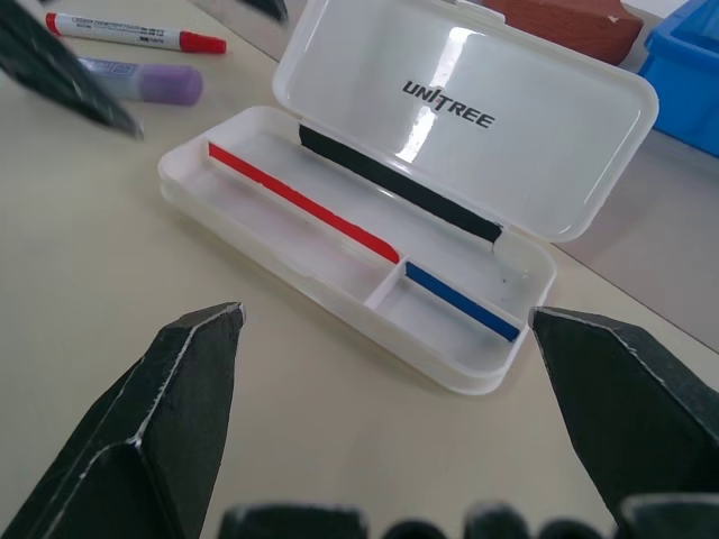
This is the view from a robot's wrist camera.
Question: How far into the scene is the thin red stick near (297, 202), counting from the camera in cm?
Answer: 23.7

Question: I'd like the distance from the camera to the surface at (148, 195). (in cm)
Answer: 23.1

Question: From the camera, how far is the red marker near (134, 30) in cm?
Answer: 32.6

